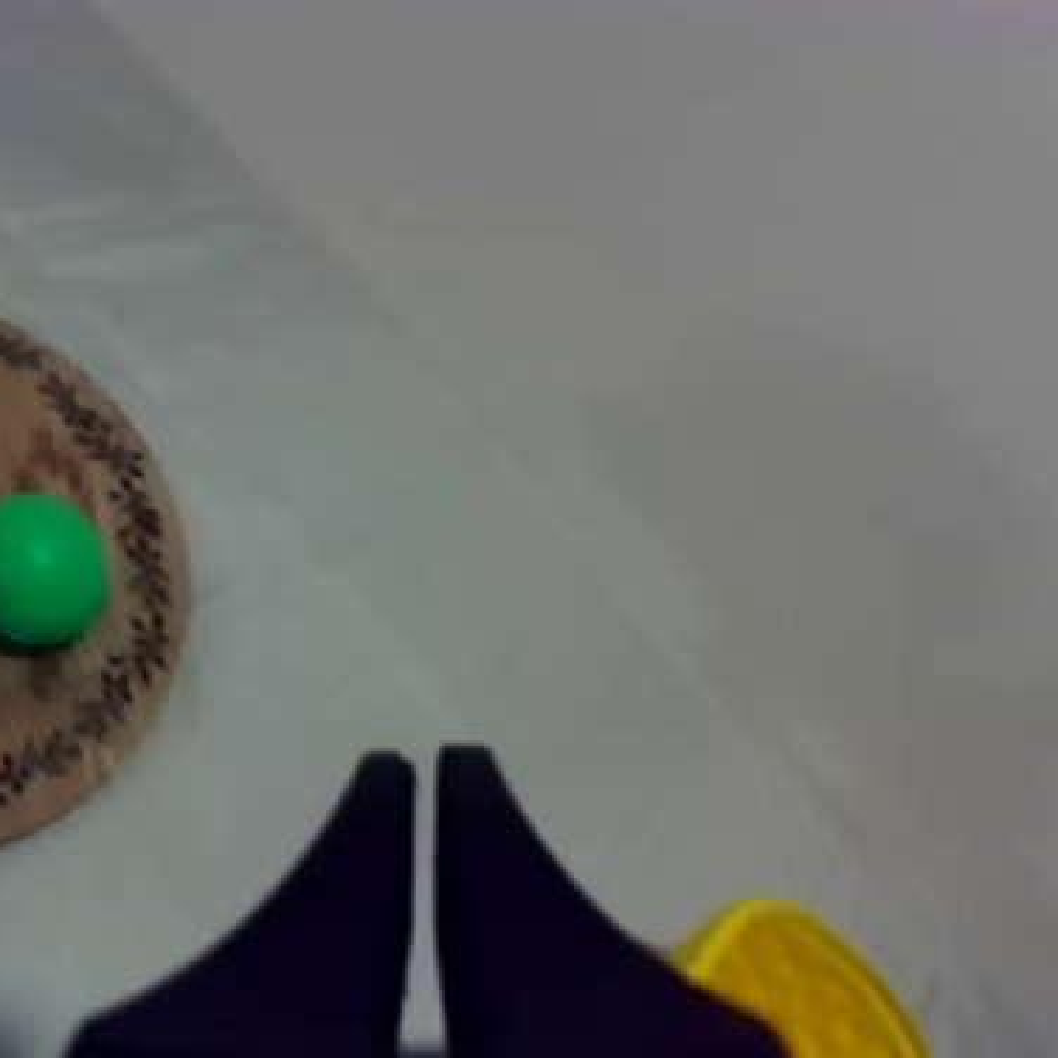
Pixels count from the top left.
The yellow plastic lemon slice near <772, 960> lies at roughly 49.4 cm from the camera.
